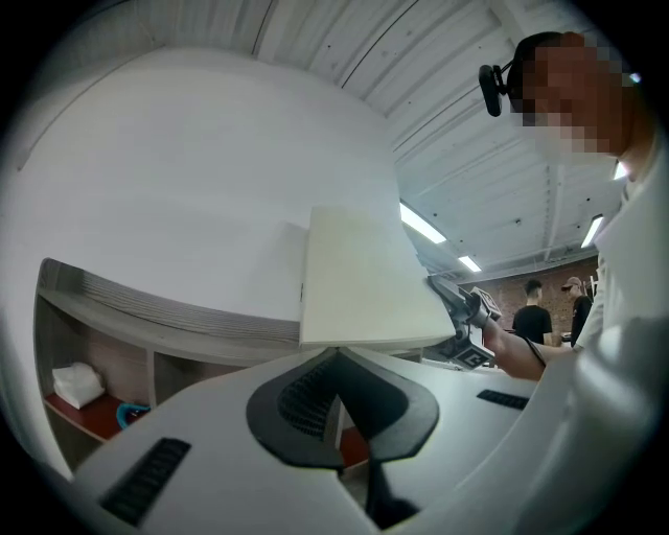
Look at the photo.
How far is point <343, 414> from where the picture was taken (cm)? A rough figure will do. 24
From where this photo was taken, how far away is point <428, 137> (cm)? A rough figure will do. 113
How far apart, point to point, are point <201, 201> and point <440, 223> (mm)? 2976
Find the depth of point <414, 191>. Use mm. 1824
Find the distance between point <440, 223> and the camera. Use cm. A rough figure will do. 231
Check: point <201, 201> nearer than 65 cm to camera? yes
